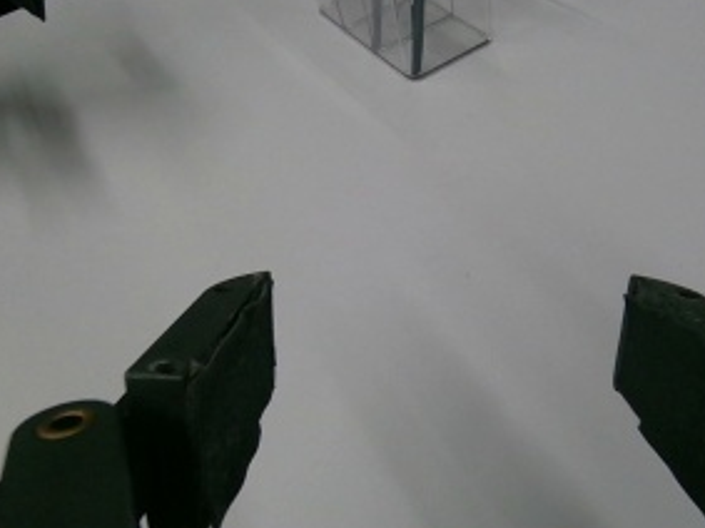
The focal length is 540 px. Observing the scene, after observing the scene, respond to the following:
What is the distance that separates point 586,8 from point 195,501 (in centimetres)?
34.5

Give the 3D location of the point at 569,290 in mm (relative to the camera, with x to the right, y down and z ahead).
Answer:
(83, 10, 201)

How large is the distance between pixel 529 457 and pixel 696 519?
4.9 centimetres

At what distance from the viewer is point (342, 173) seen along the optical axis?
27.5 cm

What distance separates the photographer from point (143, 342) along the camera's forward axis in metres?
0.240

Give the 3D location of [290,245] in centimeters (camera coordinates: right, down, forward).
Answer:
(-2.8, -0.9, 25.4)

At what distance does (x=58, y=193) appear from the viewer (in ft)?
1.072

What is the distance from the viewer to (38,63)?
0.439m

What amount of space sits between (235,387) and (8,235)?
0.965 feet

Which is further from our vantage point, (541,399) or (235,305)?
(541,399)

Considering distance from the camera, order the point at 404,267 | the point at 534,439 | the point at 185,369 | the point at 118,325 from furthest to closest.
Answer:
the point at 118,325 → the point at 404,267 → the point at 534,439 → the point at 185,369

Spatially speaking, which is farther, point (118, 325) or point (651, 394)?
point (118, 325)

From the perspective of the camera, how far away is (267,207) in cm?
27.3

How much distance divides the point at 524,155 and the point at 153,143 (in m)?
0.219

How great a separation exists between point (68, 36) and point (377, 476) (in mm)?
449

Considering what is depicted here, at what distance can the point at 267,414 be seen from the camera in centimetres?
20.3

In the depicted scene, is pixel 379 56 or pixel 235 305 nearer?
pixel 235 305

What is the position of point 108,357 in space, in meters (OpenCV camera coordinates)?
(-0.104, 0.040, 0.240)

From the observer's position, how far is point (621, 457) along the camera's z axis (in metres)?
0.161

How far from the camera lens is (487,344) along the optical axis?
19.6 cm

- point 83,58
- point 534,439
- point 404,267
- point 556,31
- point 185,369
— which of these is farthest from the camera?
point 83,58

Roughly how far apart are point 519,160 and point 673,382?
0.187 meters

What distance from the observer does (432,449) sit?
0.587 feet
